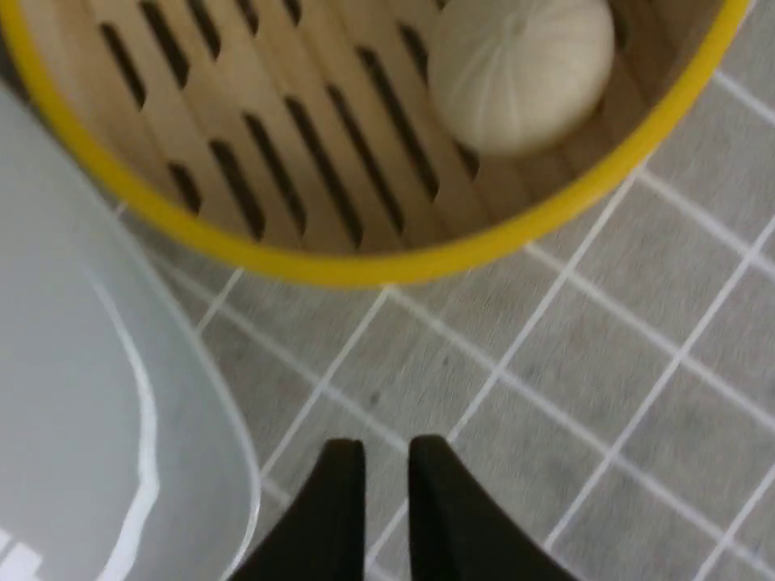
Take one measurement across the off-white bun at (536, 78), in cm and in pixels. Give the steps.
Physical span ~ 5.2 cm
Endpoints: (428, 78), (608, 78)
Span in the image = 608 - 428 = 180 px
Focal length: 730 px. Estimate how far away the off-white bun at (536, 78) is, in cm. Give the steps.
Depth = focal length * physical span / span in the image = 730 * 5.2 / 180 = 21.1 cm
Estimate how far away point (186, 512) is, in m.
0.259
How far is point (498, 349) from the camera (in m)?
0.264
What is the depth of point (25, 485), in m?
0.270
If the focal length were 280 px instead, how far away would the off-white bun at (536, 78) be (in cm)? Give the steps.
Depth = focal length * physical span / span in the image = 280 * 5.2 / 180 = 8.1 cm
